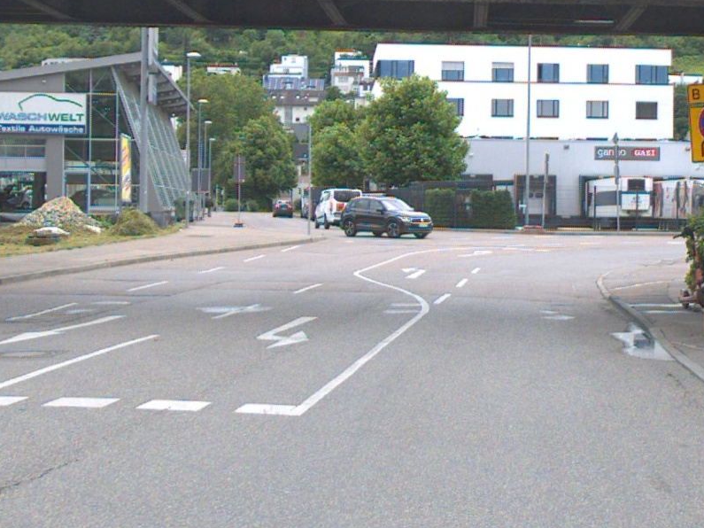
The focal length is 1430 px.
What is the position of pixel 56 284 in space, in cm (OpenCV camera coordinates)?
(-592, 39, 2918)

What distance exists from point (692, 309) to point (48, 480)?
15430 millimetres

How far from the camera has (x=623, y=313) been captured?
23.0 m

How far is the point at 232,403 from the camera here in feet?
37.6

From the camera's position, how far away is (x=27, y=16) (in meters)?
25.8

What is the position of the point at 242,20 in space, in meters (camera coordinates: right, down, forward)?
(-1.95, -4.14, 25.52)

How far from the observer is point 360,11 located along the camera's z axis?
25354 millimetres

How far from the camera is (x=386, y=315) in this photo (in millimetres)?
21316

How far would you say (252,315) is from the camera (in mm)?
21250

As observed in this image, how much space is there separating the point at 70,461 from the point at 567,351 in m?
8.55

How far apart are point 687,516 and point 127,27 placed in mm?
19958

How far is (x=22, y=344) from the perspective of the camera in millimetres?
16765

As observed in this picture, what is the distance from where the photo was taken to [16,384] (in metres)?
12.7

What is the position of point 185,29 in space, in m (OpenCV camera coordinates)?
(-2.98, -4.02, 25.77)

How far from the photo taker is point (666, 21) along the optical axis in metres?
24.9
